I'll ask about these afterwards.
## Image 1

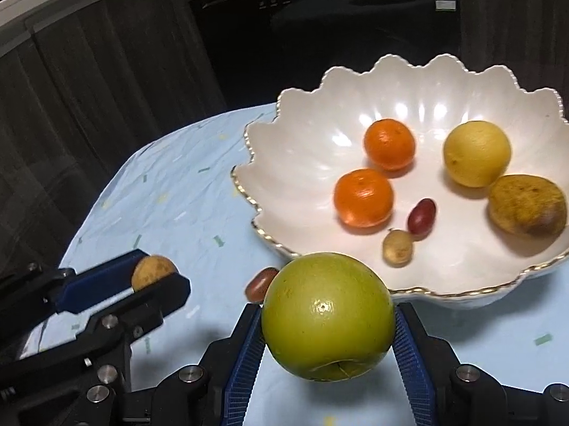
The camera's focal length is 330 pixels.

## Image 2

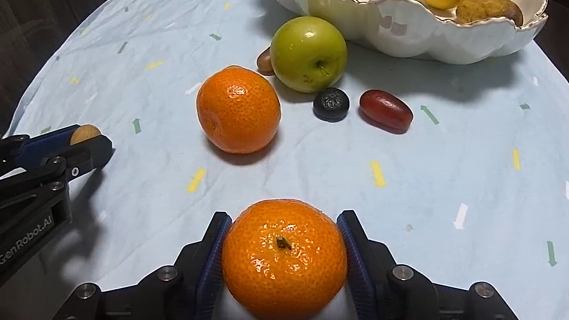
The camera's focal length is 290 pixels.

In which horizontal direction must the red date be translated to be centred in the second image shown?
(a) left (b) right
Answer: (a)
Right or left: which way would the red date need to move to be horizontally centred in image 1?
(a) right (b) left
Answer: (b)
